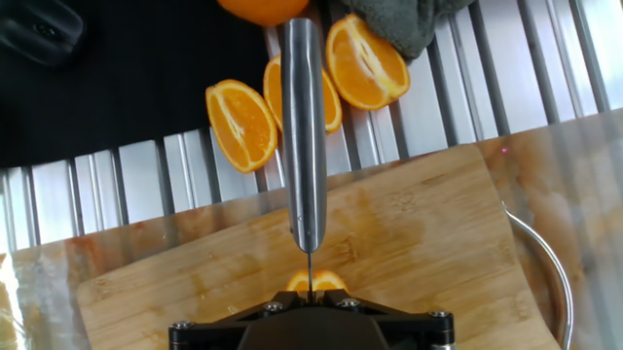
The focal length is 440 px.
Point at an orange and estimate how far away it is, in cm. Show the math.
Location: (366, 63)
Edges: (329, 33), (395, 99)
Size in pixels = √((395 - 329)² + (99 - 33)²) = 93 px
True size ≈ 7.4 cm
Distance = focal length · true size / size in pixels = 440 · 7.4 / 93 = 35.0 cm
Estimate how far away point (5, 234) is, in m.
0.38
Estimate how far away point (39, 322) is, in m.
0.37
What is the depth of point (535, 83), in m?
0.36
